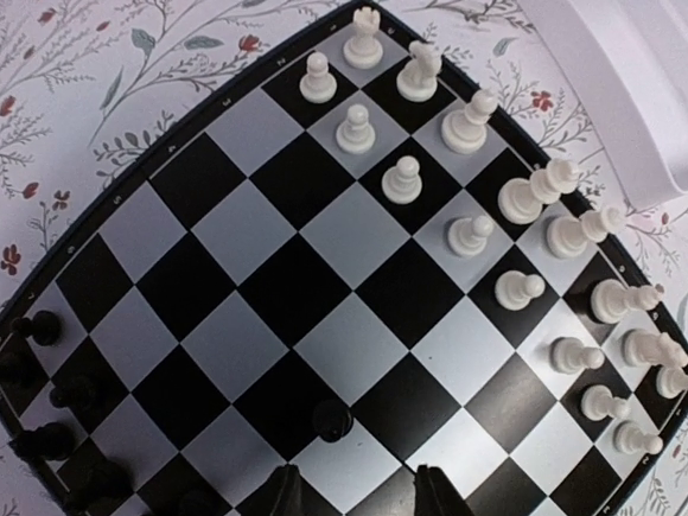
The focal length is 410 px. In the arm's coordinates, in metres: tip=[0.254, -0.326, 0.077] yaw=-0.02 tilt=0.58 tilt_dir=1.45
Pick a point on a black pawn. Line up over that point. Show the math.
Black pawn: pixel (50, 441)
Where the gripper would land: (349, 434)
Offset right in the picture: about -0.127 m
Offset up in the picture: about -0.012 m
Picture right, in the arm's axes = (cos(yaw), sin(yaw)) = (cos(-0.02), sin(-0.02)) = (1.000, -0.020)
Picture up, in the arm's axes = (-sin(yaw), cos(yaw)) = (0.020, 1.000)
Move = offset right * picture right + offset up * picture up = -0.127 * (1.000, -0.020) + (-0.012) * (0.020, 1.000) = (-0.127, -0.009) m
Goal = tip + move = (0.254, -0.326) + (-0.127, -0.009) = (0.127, -0.335) m
Distance to move = sqrt((-0.127)^2 + (-0.009)^2) = 0.127 m
Lined up already (within 0.02 m)? 0.127 >= 0.02, so no
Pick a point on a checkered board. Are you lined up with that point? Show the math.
Checkered board: pixel (246, 284)
Where the gripper would land: (349, 434)
Offset right in the picture: about -0.040 m
Offset up in the picture: about 0.058 m
Picture right, in the arm's axes = (cos(yaw), sin(yaw)) = (cos(-0.02), sin(-0.02)) = (1.000, -0.020)
Picture up, in the arm's axes = (-sin(yaw), cos(yaw)) = (0.020, 1.000)
Move = offset right * picture right + offset up * picture up = -0.040 * (1.000, -0.020) + 0.058 * (0.020, 1.000) = (-0.039, 0.059) m
Goal = tip + move = (0.254, -0.326) + (-0.039, 0.059) = (0.215, -0.267) m
Distance to move = sqrt((-0.039)^2 + 0.059^2) = 0.071 m
Lined up (within 0.02 m)? 0.071 >= 0.02, so no
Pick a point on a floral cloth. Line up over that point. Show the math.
Floral cloth: pixel (88, 80)
Where the gripper would land: (349, 434)
Offset right in the picture: about -0.151 m
Offset up in the picture: about 0.176 m
Picture right, in the arm's axes = (cos(yaw), sin(yaw)) = (cos(-0.02), sin(-0.02)) = (1.000, -0.020)
Picture up, in the arm's axes = (-sin(yaw), cos(yaw)) = (0.020, 1.000)
Move = offset right * picture right + offset up * picture up = -0.151 * (1.000, -0.020) + 0.176 * (0.020, 1.000) = (-0.147, 0.179) m
Goal = tip + move = (0.254, -0.326) + (-0.147, 0.179) = (0.107, -0.147) m
Distance to move = sqrt((-0.147)^2 + 0.179^2) = 0.232 m
Lined up already (within 0.02 m)? 0.232 >= 0.02, so no
